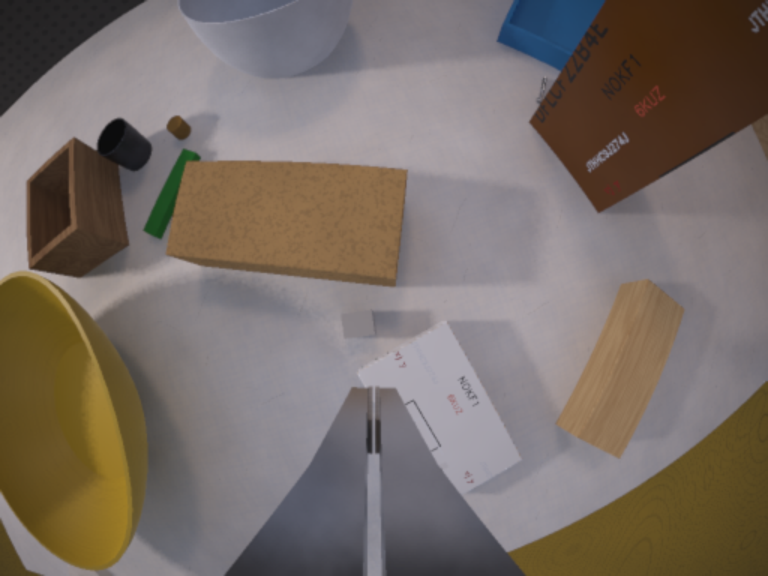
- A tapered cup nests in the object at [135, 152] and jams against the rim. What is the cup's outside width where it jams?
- around 3.6 cm
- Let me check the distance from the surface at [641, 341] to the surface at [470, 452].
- around 14.8 cm
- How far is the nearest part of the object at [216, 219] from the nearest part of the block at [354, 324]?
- around 1.9 cm
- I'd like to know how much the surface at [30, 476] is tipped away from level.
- around 59°
